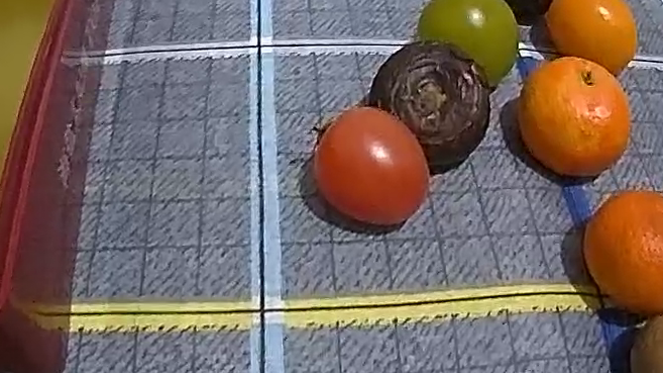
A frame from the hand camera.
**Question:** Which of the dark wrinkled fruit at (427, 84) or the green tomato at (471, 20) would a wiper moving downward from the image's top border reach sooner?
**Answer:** the green tomato

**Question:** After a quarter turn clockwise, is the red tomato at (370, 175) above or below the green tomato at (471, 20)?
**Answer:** above

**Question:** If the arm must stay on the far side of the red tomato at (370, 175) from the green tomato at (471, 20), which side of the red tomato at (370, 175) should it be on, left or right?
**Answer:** left

